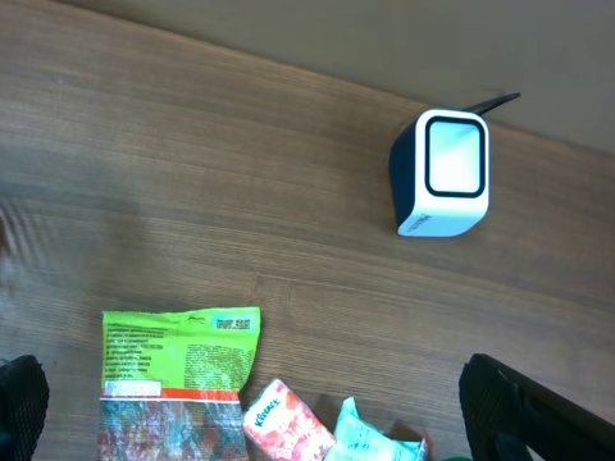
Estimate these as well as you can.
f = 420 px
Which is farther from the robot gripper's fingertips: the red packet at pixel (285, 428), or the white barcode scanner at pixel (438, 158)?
the white barcode scanner
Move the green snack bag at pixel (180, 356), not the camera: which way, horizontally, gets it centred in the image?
right
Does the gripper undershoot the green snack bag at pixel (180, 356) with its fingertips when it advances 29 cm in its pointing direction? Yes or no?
no
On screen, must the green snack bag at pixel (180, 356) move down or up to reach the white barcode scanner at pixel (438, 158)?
up
